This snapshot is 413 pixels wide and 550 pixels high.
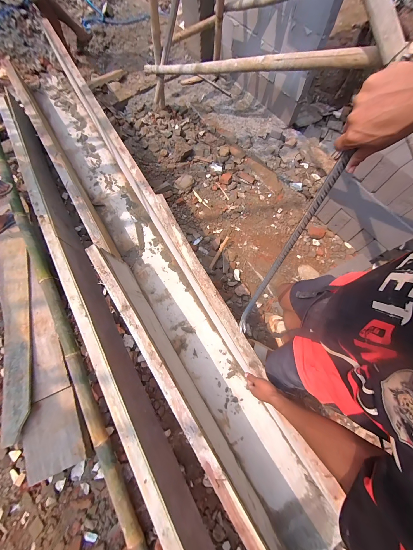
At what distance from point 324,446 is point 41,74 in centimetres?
294.5

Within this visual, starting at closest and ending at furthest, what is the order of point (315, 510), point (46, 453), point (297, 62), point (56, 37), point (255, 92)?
point (297, 62) < point (315, 510) < point (46, 453) < point (56, 37) < point (255, 92)

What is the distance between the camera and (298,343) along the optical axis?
531 millimetres

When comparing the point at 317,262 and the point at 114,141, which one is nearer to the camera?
the point at 114,141

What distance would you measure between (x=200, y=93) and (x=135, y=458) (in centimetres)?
276.2

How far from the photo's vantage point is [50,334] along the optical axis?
1.297 meters

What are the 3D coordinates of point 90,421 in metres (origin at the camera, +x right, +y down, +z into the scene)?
(-0.626, 0.791, 1.148)

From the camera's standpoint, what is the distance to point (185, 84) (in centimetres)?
202.0

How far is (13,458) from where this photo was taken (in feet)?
3.805

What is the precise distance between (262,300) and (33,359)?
145.8 centimetres

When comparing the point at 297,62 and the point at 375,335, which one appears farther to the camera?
the point at 297,62

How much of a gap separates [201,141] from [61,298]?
1.700m

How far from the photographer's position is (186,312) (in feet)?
4.530

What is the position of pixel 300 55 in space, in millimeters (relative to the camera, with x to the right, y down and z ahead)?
(342, -803, 779)

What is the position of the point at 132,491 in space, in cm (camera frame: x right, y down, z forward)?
(-40.6, 119.1, 117.3)

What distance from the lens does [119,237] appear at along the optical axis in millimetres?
1477

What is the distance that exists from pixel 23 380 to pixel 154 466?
2.829ft

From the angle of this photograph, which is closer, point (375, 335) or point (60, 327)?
point (375, 335)

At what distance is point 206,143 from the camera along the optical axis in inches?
75.29

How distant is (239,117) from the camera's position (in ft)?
6.641

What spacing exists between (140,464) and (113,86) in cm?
279.1

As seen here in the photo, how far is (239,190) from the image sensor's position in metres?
1.781

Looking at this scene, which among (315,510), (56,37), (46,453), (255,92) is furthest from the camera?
(255,92)
